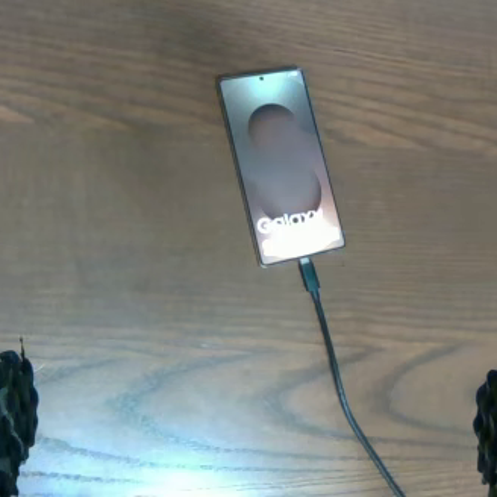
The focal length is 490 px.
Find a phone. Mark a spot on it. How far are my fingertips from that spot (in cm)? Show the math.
Where the fingertips would meet: pixel (259, 398), depth ≈ 9.5 cm
Phone: pixel (265, 102), depth ≈ 42.3 cm
Ahead = object depth − fingertip depth = 42.3 − 9.5 = 32.8 cm
Right of the fingertips ≈ 0.2 cm
Down from the fingertips ≈ -13.9 cm
Total distance = √(ahead² + right² + down²) = √(32.8² + 0.2² + (-13.9)²) = 35.6 cm
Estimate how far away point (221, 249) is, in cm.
40.4
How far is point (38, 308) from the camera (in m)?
0.36
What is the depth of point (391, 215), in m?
0.44
